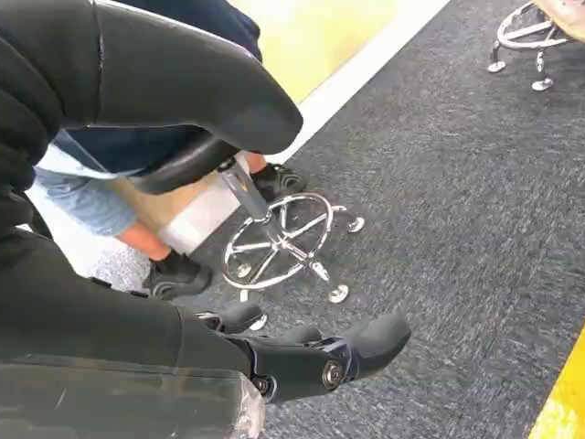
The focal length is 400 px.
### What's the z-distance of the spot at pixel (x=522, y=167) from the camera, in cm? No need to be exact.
The camera is 90 centimetres from the spot at pixel (x=522, y=167).

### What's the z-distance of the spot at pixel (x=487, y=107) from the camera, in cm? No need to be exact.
The camera is 112 centimetres from the spot at pixel (x=487, y=107).

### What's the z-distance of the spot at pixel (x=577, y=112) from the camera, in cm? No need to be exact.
The camera is 94 centimetres from the spot at pixel (x=577, y=112).

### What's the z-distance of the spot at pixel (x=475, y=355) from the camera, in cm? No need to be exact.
The camera is 66 centimetres from the spot at pixel (x=475, y=355).

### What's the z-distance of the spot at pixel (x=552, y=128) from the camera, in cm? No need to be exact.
The camera is 94 centimetres from the spot at pixel (x=552, y=128).

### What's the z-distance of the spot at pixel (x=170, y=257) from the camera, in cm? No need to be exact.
The camera is 120 centimetres from the spot at pixel (x=170, y=257).

